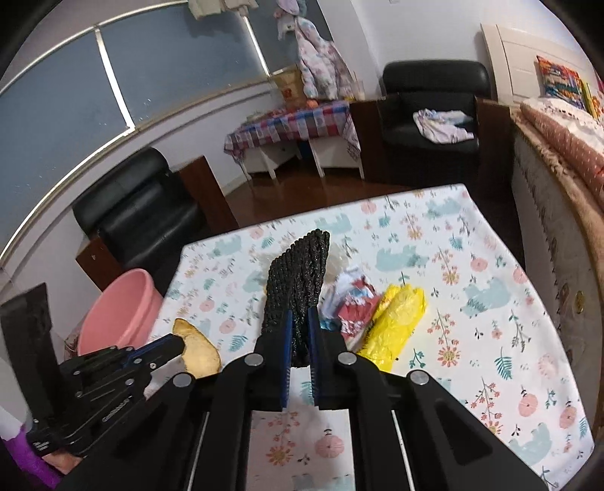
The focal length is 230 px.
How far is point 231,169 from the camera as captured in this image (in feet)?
6.791

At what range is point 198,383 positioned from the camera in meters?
0.071

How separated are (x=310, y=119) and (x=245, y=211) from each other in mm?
811

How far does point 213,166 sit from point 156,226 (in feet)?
3.409

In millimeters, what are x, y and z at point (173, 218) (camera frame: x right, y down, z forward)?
(-690, -206, 1119)

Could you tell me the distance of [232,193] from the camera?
208.4 centimetres

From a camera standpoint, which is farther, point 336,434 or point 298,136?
point 298,136

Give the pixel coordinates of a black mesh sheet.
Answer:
(298, 275)

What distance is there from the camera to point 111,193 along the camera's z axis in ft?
3.736

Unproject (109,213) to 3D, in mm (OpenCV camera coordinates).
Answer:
(-1283, -287, 1146)

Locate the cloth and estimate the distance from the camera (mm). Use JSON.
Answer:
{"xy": [490, 340], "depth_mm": 148}

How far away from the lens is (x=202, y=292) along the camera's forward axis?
0.324 metres

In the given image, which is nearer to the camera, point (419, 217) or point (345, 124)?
point (419, 217)

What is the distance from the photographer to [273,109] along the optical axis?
216.9cm

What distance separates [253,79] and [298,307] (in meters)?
2.615

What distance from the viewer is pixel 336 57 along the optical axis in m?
1.263

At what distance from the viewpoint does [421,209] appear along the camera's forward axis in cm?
30.7

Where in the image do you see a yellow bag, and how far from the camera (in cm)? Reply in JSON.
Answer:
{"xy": [396, 321], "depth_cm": 17.9}

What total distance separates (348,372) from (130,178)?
5.765ft

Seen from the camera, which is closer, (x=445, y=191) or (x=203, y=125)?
(x=445, y=191)
